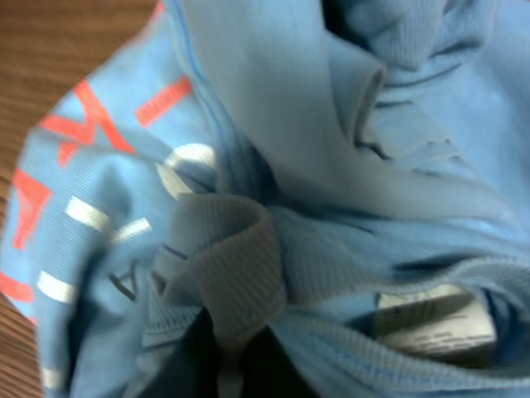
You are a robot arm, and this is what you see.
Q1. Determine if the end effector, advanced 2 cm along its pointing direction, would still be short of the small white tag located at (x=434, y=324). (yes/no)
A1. no

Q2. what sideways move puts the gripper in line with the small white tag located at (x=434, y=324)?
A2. right by 61 mm

